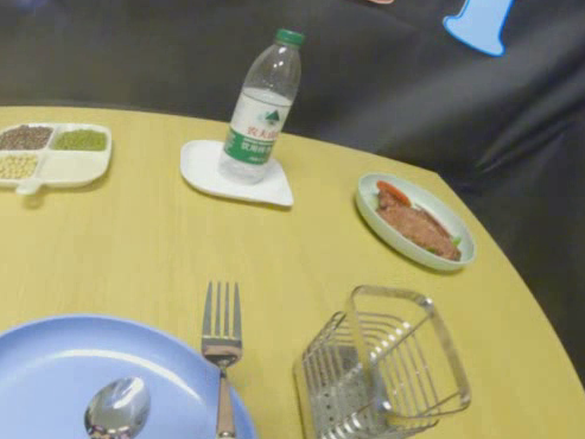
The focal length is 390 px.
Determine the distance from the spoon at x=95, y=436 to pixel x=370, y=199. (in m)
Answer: 0.486 m
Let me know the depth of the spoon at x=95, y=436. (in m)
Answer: 0.174 m
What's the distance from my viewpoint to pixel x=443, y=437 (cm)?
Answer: 26.9 cm
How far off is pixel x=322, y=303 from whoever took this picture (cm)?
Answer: 36.1 cm
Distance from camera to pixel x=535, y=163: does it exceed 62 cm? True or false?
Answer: true
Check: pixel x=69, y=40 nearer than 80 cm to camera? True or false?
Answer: true
